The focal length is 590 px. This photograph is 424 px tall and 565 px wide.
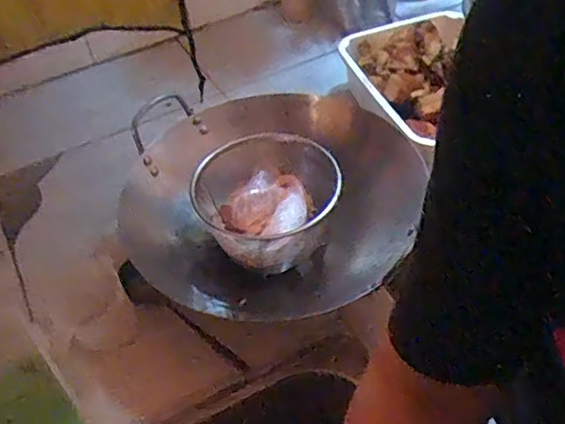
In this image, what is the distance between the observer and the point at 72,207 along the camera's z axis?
87.5 centimetres

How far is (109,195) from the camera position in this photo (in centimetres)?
88.6

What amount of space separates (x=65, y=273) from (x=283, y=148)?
0.360m

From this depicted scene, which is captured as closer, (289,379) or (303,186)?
(289,379)

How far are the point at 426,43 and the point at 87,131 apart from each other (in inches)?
25.64

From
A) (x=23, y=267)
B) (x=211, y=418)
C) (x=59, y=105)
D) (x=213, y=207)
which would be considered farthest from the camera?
(x=59, y=105)

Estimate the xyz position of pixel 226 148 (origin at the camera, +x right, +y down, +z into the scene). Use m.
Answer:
(-0.071, -0.081, 0.751)

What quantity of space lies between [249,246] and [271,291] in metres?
0.082

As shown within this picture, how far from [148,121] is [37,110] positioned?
387 mm

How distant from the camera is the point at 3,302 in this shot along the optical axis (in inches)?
30.74

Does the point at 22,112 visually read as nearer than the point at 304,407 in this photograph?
No

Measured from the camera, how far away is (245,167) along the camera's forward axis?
75.9cm

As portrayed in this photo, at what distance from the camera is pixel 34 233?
0.850 metres

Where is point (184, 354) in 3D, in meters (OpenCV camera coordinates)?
(-0.113, 0.164, 0.676)

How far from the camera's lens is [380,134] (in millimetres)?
764

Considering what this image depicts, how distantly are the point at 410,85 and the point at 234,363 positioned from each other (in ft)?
1.571

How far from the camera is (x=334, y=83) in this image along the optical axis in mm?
1055

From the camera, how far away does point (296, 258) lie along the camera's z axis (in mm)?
727

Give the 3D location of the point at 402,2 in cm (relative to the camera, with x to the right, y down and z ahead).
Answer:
(23.6, -41.2, 115.6)

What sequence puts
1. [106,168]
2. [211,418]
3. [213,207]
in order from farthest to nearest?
[106,168] → [213,207] → [211,418]

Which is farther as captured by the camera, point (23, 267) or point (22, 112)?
point (22, 112)

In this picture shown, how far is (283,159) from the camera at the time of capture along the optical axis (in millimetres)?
781

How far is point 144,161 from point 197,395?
11.97 inches
